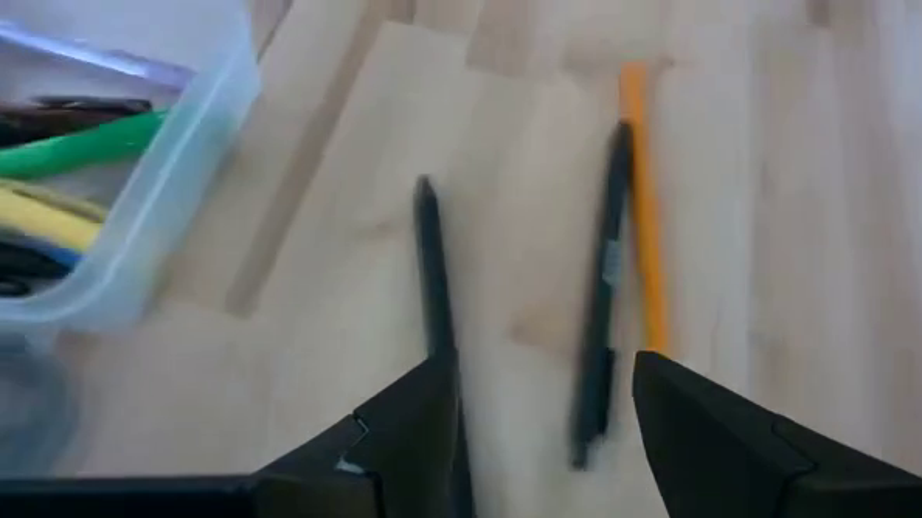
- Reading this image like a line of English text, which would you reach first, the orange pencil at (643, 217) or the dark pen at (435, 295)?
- The dark pen.
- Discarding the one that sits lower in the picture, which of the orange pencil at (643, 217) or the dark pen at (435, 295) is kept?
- The orange pencil.
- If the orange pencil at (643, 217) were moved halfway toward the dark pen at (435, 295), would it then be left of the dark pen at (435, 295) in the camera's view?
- No.
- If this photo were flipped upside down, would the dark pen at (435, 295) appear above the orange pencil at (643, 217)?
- Yes.
